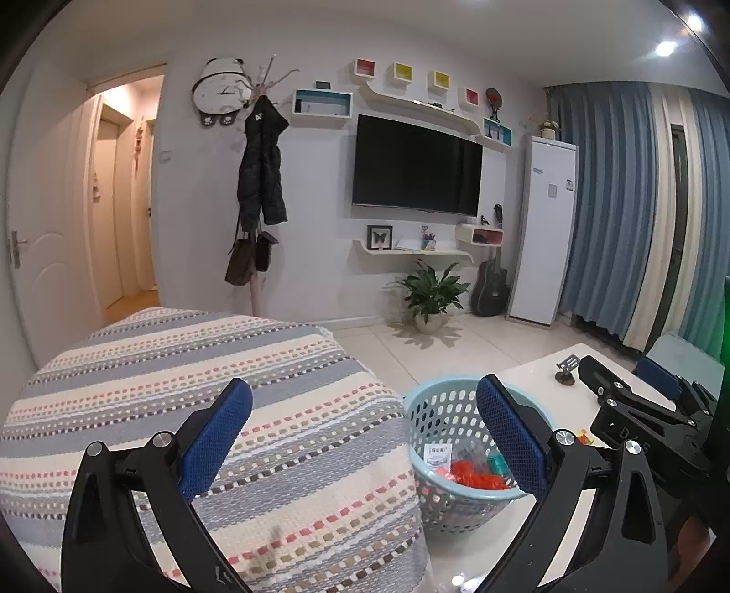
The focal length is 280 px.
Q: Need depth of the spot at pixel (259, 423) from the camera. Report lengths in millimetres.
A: Approximately 266 millimetres.
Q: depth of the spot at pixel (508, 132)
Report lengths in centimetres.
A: Maybe 195.7 centimetres.
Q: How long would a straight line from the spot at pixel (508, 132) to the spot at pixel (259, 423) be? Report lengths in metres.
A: They're about 2.756 metres apart.
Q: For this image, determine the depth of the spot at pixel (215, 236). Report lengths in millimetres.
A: The spot at pixel (215, 236) sits about 1559 millimetres away.
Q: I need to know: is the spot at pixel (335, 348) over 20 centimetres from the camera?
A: yes
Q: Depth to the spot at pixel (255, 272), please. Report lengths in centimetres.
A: Its depth is about 149.4 centimetres.
